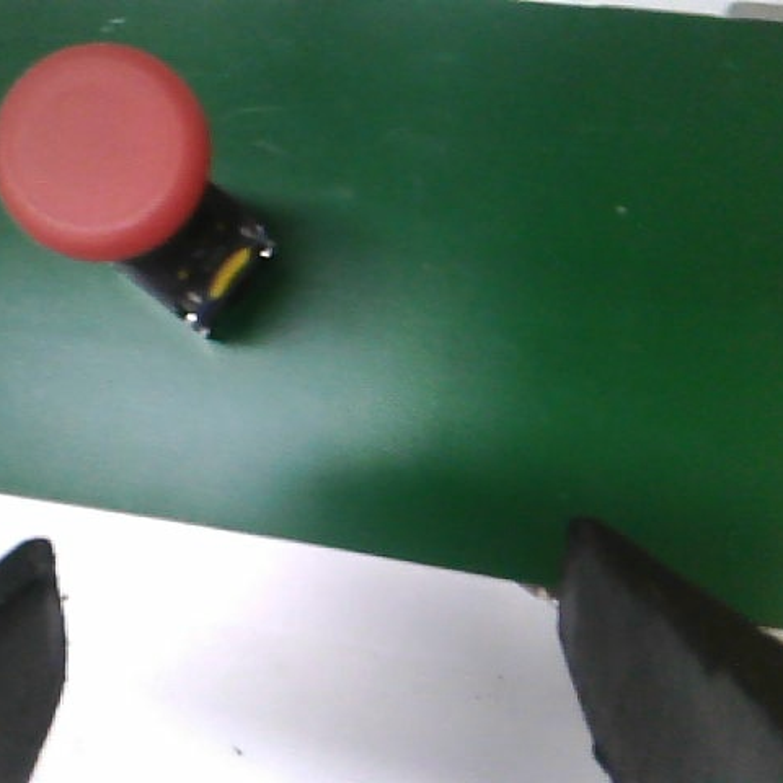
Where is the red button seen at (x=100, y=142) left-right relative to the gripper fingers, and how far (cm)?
3.6 centimeters to the left
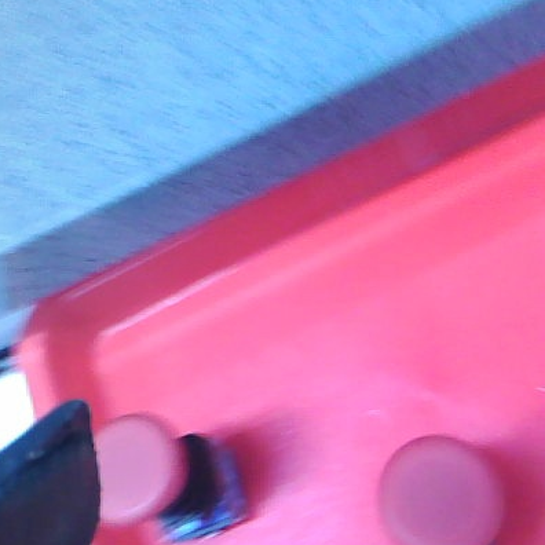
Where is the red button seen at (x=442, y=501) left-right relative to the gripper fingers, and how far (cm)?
3.4 centimeters to the right
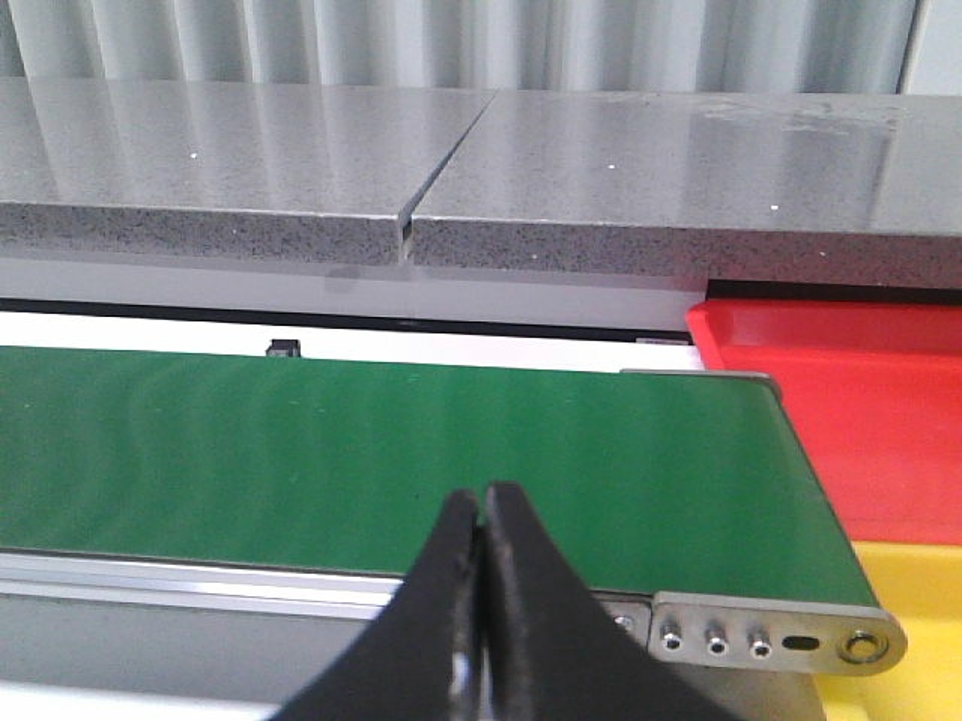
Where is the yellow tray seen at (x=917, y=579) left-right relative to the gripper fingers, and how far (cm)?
18.7 centimeters to the right
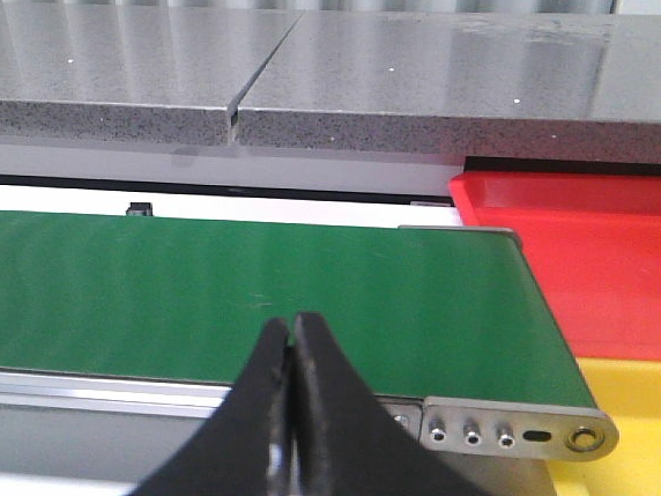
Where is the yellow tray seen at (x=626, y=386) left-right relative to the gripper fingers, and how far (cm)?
18.7 centimeters to the right
